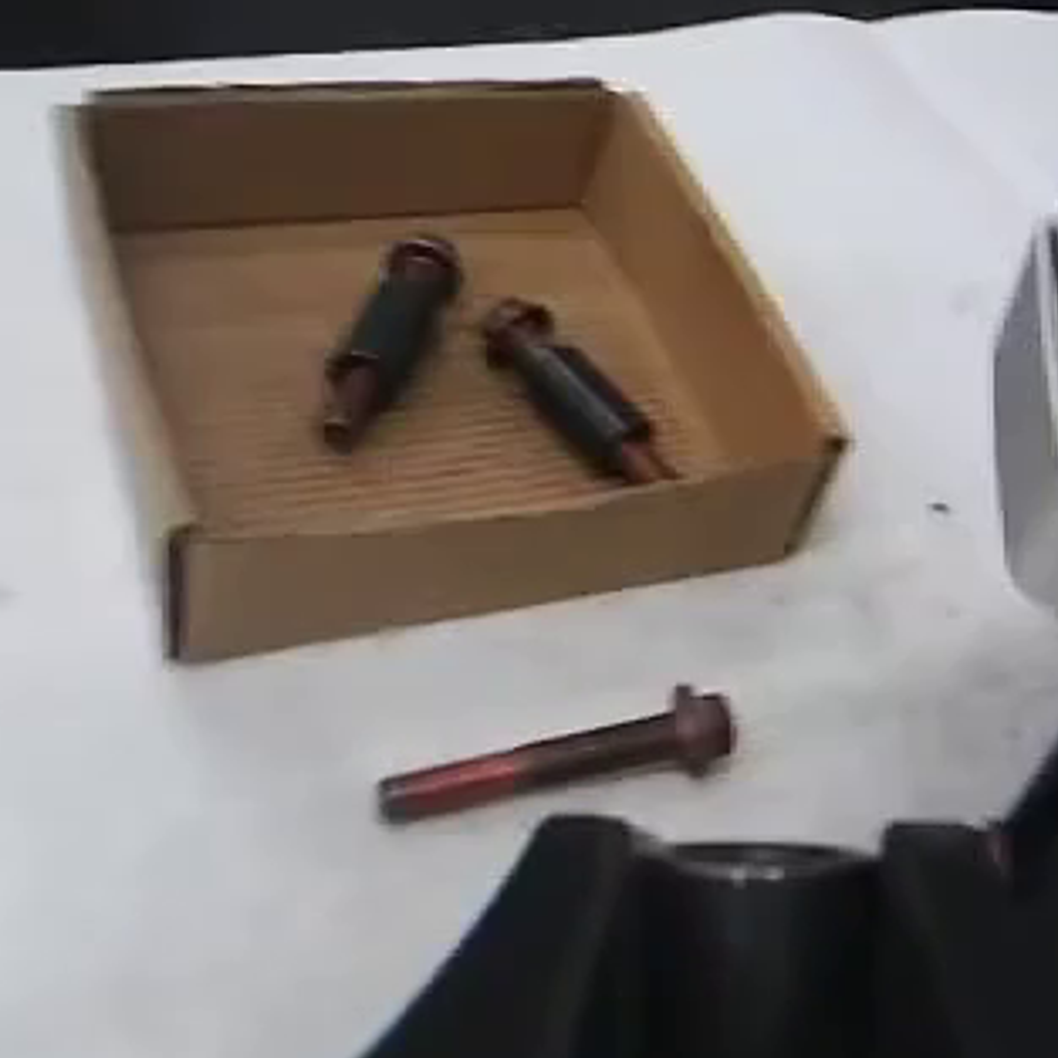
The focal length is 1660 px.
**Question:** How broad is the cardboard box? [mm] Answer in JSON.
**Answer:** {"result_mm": 159}

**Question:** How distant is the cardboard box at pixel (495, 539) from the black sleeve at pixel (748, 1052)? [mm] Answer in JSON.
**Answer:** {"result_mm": 258}

